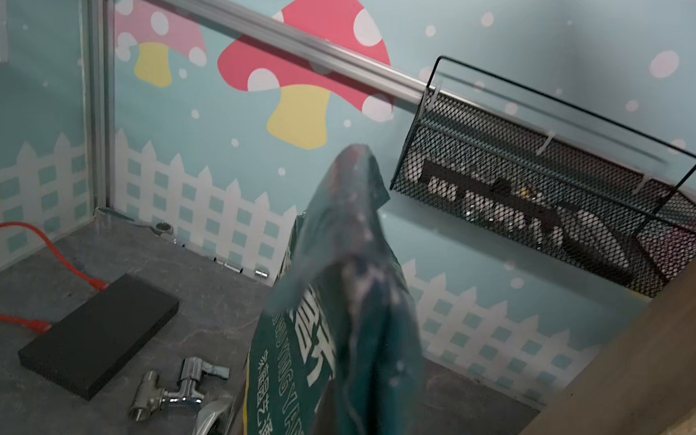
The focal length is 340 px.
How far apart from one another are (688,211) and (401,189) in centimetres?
40.9

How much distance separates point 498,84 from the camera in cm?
48.1

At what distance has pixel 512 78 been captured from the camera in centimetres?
47.7

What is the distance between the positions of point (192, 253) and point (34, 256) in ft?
0.762

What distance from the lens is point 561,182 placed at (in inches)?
18.48

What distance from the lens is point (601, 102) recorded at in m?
0.467

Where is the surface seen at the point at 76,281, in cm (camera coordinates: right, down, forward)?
(-43.1, 9.4, 54.0)

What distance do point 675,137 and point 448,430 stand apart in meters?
0.527

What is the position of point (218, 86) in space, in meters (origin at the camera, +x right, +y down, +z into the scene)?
(-0.220, -0.208, 0.569)

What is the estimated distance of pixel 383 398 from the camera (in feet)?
0.230

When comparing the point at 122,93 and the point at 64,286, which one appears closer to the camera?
the point at 64,286

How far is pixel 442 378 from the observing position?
632 mm

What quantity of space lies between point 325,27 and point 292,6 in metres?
0.057

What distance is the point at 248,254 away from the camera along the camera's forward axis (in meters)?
0.699

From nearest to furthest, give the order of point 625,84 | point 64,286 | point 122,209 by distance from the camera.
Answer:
point 625,84 → point 64,286 → point 122,209

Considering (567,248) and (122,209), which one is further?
(122,209)

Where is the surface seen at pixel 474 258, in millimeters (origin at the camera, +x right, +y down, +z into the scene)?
(226, 67, 598)

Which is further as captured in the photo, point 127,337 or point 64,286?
point 64,286

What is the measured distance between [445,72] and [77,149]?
0.658 metres

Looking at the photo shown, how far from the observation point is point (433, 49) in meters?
0.484

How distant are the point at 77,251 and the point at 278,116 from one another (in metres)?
0.408

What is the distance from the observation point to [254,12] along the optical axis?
1.601 feet

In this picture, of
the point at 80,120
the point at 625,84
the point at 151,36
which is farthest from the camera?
the point at 80,120
